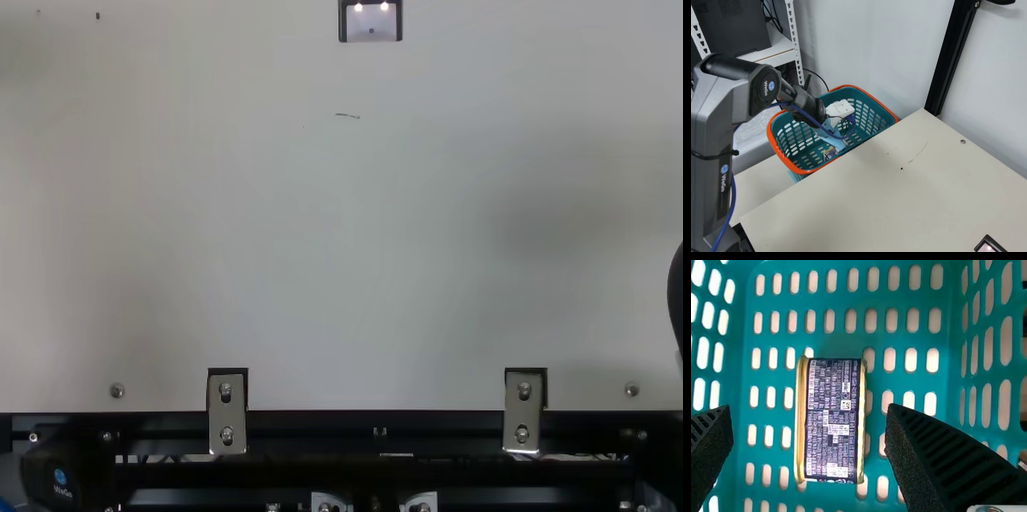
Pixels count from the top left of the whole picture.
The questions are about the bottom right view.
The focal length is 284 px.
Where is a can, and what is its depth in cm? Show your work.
Pixel: (833, 421)
Endpoints: (830, 359), (830, 481)
Apparent span = 481 - 359 = 122 px
Real span: about 9.0 cm
Depth = focal length * real span / apparent span = 284 * 9.0 / 122 = 21.0 cm
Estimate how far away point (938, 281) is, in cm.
23.8
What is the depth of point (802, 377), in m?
0.207
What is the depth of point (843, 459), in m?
0.202
